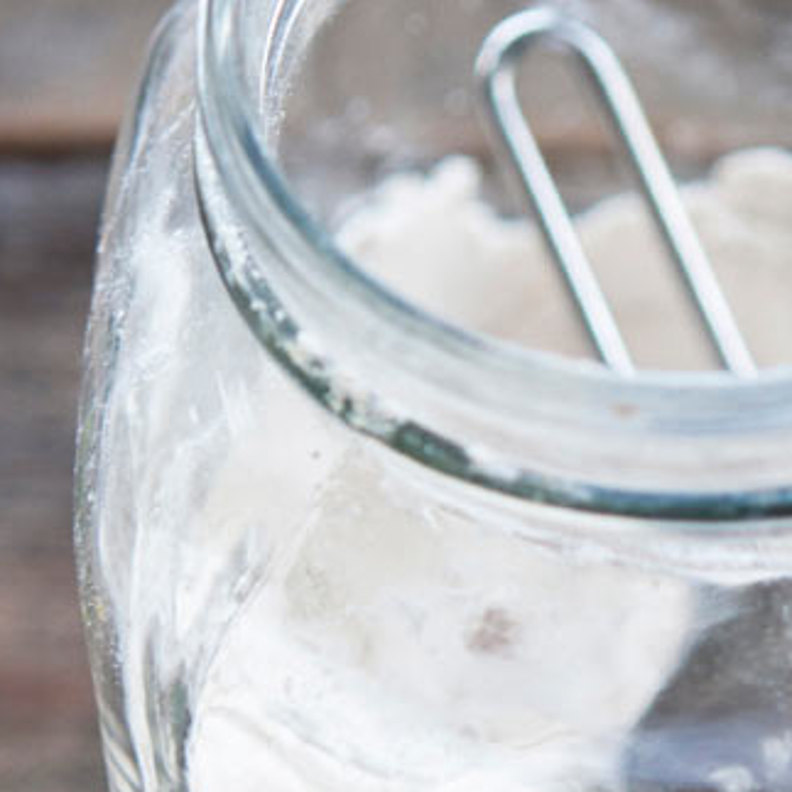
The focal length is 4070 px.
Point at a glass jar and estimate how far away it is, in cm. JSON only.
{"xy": [778, 624], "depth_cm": 47.3}
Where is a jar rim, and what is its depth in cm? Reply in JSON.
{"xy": [778, 408], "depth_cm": 43.1}
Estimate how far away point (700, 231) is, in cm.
59.3
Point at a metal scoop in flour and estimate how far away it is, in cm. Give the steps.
Location: (641, 163)
Opposite edges: (508, 20), (734, 373)
Size in pixels = √((734 − 508)² + (373 − 20)²) = 419 px
Actual size ≈ 6.0 cm
Depth = focal length × actual size / size in pixels = 4070 × 6.0 / 419 = 58.3 cm
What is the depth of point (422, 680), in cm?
47.9
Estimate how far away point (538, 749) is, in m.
0.48
